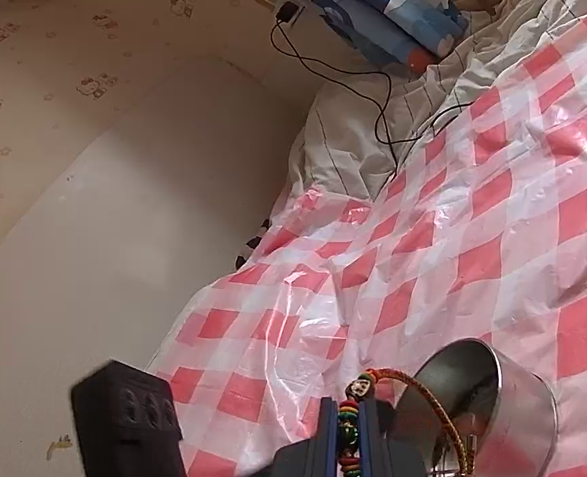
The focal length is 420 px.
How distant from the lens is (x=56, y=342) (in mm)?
734

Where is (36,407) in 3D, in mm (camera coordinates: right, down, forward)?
(-524, 300, 655)

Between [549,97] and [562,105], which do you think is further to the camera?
[549,97]

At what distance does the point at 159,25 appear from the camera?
4.167 feet

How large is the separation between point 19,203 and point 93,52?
58.2cm

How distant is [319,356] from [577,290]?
34.3 centimetres

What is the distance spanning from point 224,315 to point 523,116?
1.623 feet

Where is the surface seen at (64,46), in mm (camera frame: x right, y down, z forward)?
(-754, -655, 1100)

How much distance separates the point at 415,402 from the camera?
9.38 inches

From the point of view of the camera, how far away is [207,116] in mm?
1162

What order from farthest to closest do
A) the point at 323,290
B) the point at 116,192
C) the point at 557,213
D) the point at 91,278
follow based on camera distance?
the point at 116,192 > the point at 91,278 > the point at 323,290 > the point at 557,213

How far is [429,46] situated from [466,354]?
779 millimetres

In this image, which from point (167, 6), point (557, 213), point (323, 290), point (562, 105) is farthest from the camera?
point (167, 6)

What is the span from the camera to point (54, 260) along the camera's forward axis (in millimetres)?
812

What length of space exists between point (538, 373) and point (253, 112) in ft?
3.810

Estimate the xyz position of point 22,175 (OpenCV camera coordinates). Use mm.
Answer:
(-677, -187, 869)

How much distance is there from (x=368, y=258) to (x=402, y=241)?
74 mm

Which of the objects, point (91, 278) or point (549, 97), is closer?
point (549, 97)

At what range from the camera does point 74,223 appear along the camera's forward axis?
87.0 centimetres

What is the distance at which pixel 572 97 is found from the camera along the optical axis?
1.121 ft

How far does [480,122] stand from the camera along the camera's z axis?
513mm

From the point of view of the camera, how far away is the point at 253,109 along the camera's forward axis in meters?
1.237

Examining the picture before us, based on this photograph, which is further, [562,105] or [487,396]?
[562,105]
